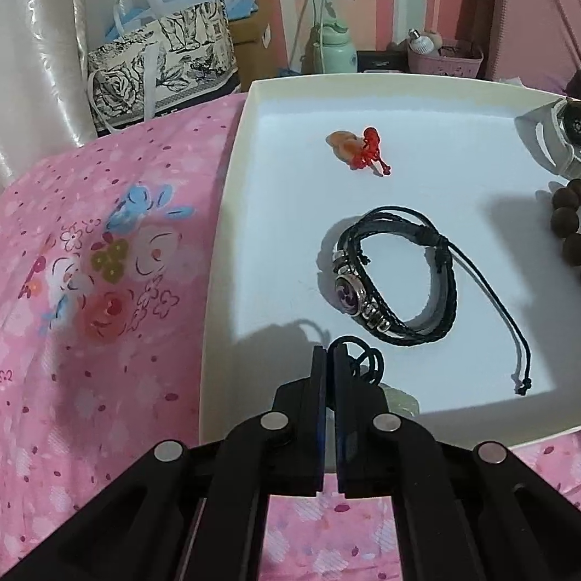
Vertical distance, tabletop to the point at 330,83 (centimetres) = 2.3
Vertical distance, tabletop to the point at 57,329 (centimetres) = 1.5
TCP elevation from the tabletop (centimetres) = 2.3
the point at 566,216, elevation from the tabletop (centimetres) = 2.0
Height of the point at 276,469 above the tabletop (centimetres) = 7.6
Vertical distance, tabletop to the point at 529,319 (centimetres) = 0.0
